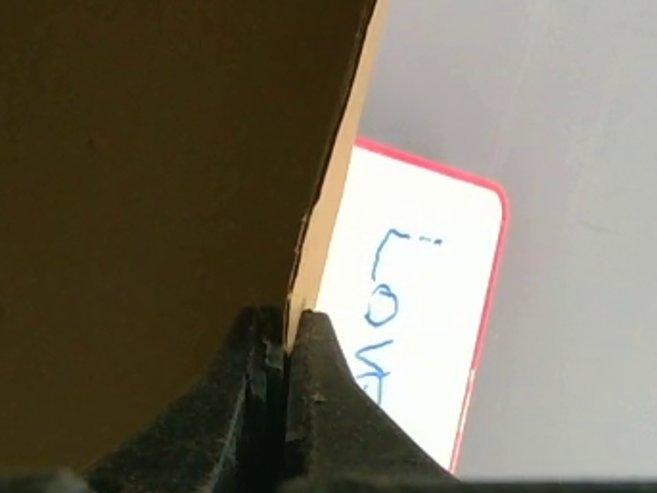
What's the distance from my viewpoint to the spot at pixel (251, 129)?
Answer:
158mm
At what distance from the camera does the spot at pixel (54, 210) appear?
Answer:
160mm
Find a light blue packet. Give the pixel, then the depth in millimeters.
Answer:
I'd need a view that shows the light blue packet, and this one doesn't.
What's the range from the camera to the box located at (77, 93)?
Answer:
157mm
